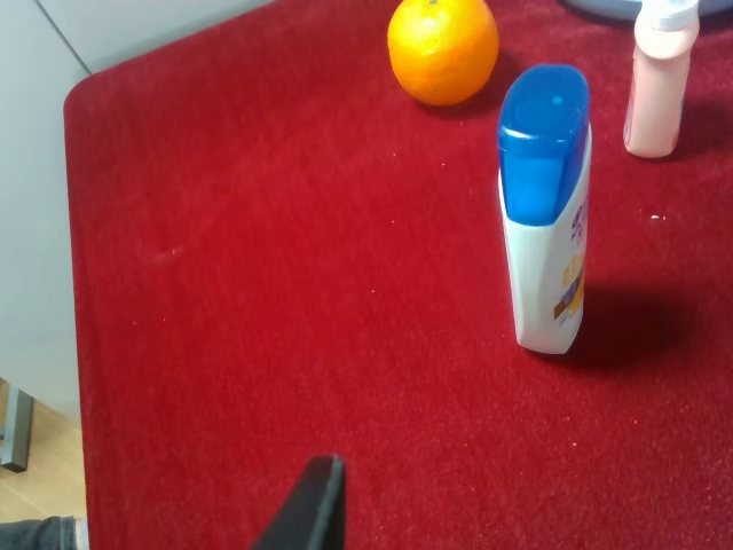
For the bottle located at column 543, row 132, the width is 36 mm.
